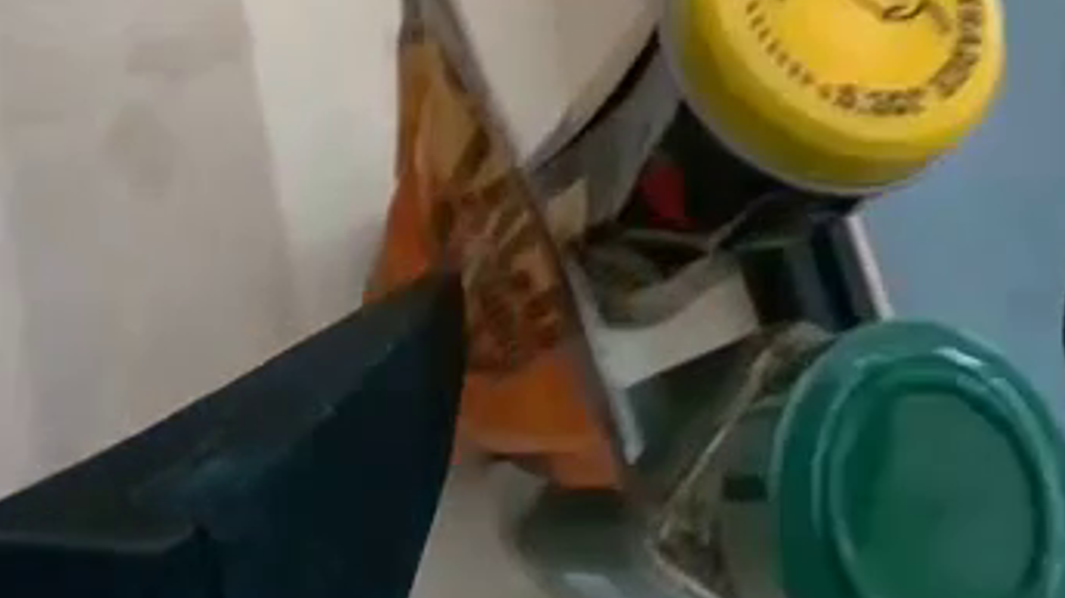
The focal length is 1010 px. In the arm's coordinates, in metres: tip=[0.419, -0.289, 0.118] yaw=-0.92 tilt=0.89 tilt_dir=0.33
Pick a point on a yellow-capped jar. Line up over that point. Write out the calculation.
Yellow-capped jar: at (815, 79)
Going straight down, the gripper lands at: (497, 477)
Error right in the picture ≈ 0.013 m
Error up in the picture ≈ 0.037 m
Picture right, in the arm's axes = (cos(yaw), sin(yaw)) = (cos(-0.92), sin(-0.92)) = (0.606, -0.796)
Picture up, in the arm's axes = (-sin(yaw), cos(yaw)) = (0.796, 0.606)
Move = error right × picture right + error up × picture up = 0.013 × (0.606, -0.796) + 0.037 × (0.796, 0.606) = (0.037, 0.012) m
New position = tip + move = (0.419, -0.289) + (0.037, 0.012) = (0.456, -0.277) m
Distance to move = √(0.037² + 0.012²) = 0.039 m
Lined up to begin with (within 0.02 m)? 0.039 ≥ 0.02, so no
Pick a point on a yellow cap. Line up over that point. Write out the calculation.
Yellow cap: at (834, 13)
Going straight down, the gripper lands at: (497, 477)
Error right in the picture ≈ 0.017 m
Error up in the picture ≈ 0.046 m
Picture right, in the arm's axes = (cos(yaw), sin(yaw)) = (cos(-0.92), sin(-0.92)) = (0.606, -0.796)
Picture up, in the arm's axes = (-sin(yaw), cos(yaw)) = (0.796, 0.606)
Move = error right × picture right + error up × picture up = 0.017 × (0.606, -0.796) + 0.046 × (0.796, 0.606) = (0.047, 0.014) m
New position = tip + move = (0.419, -0.289) + (0.047, 0.014) = (0.466, -0.275) m
Distance to move = √(0.047² + 0.014²) = 0.049 m
Lined up to begin with (within 0.02 m)? 0.049 ≥ 0.02, so no
